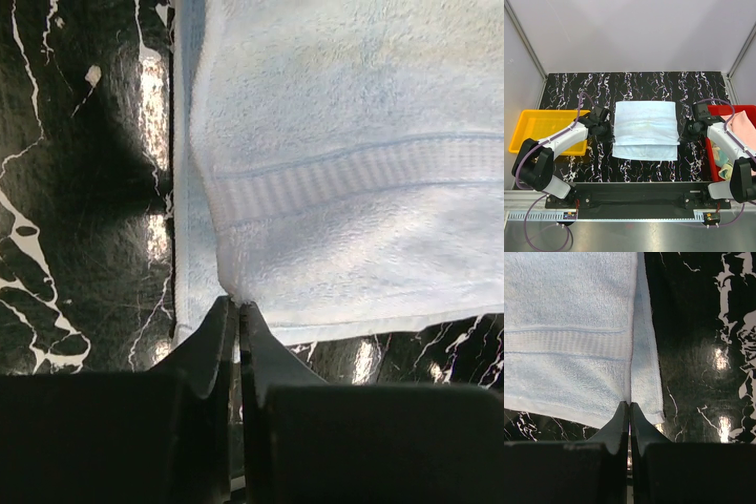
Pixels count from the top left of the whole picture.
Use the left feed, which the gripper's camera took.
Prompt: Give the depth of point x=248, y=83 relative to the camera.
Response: 16.4 centimetres

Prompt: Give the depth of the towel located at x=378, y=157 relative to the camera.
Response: 18.8 centimetres

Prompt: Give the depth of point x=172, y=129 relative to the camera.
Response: 16.4 centimetres

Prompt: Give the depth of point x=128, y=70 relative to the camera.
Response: 14.8 centimetres

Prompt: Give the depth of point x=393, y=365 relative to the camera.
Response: 30.1 centimetres

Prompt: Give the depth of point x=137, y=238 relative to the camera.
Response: 18.0 centimetres

